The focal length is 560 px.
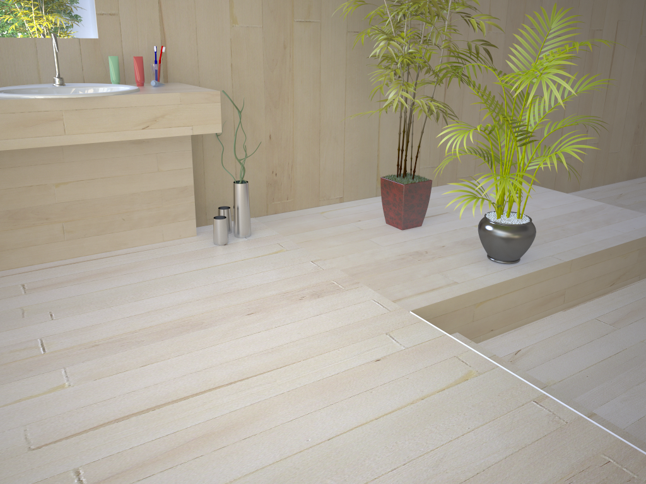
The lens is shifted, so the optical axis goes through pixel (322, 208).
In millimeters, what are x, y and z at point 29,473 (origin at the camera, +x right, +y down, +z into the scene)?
(-691, 626, 1317)

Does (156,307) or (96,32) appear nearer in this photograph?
(156,307)

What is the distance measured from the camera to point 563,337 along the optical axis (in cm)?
248

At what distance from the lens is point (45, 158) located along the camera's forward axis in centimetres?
243

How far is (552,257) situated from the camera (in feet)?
8.78

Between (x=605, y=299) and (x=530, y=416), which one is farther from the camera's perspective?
(x=605, y=299)

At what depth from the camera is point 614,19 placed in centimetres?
458

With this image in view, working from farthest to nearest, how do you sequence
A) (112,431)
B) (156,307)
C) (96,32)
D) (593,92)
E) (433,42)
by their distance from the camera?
1. (593,92)
2. (433,42)
3. (96,32)
4. (156,307)
5. (112,431)

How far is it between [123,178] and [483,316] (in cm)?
175

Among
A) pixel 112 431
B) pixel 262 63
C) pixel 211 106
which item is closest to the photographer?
pixel 112 431

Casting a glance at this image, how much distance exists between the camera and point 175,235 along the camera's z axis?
284 cm

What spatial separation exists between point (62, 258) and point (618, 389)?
94.7 inches

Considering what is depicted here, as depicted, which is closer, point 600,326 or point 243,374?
point 243,374

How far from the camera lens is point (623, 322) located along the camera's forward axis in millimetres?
2610

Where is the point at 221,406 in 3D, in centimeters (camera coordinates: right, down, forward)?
(-29, 56, 157)

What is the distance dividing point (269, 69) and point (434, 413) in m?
2.08

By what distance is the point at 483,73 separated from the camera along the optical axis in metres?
3.93

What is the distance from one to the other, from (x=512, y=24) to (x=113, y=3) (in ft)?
8.95

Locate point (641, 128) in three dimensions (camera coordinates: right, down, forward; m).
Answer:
(2.99, -0.75, 5.23)

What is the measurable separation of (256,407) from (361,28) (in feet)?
7.89

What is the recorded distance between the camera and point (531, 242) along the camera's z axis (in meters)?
2.53

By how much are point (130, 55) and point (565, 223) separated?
8.17ft

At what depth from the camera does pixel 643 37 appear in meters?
4.87
